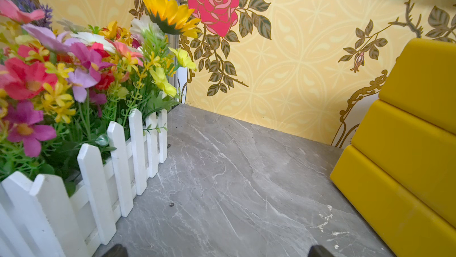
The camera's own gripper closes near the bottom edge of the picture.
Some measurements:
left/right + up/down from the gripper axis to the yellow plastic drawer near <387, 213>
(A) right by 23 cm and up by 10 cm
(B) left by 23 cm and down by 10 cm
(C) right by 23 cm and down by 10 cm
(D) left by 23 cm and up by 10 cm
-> C
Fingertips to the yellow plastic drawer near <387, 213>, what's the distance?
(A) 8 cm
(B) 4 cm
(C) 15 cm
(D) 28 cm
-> D
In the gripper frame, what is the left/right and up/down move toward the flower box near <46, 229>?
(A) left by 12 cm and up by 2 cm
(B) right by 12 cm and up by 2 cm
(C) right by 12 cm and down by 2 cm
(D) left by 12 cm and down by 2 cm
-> D
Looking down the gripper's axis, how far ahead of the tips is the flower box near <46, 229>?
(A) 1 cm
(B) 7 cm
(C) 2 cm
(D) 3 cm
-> D
